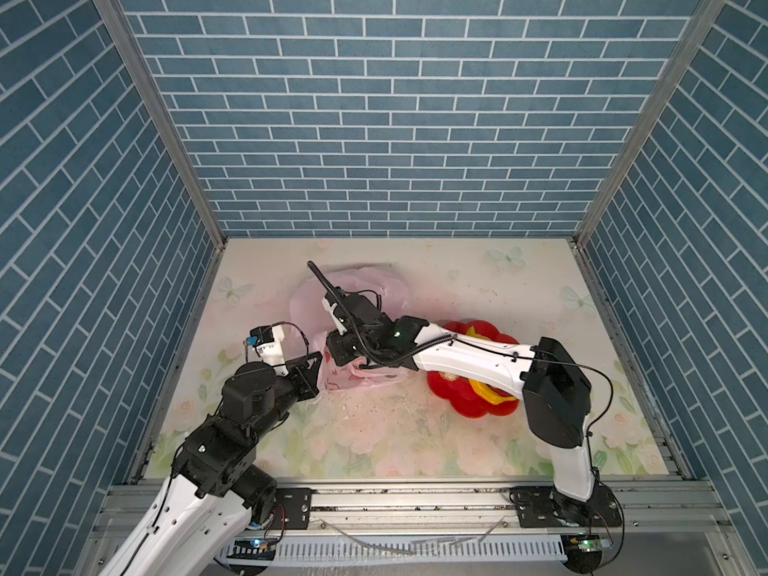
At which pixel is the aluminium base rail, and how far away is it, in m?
(466, 515), 0.751 m
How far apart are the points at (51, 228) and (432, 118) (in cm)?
81.3
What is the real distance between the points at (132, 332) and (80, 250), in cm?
22.4
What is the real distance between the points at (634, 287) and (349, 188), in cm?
83.1
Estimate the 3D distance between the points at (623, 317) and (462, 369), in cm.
75.2
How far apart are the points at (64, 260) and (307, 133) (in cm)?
58.9
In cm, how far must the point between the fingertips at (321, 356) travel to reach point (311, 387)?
10.8
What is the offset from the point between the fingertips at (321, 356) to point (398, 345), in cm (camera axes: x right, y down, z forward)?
14.7, -4.2, -11.3
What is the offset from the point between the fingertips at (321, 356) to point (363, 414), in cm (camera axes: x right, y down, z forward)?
7.5, 16.6, 13.9
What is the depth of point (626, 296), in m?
1.051
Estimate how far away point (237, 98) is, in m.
0.916
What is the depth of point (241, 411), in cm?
51.2
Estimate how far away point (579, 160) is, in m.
1.057
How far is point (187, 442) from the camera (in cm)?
52.9
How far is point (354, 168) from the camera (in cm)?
107.0
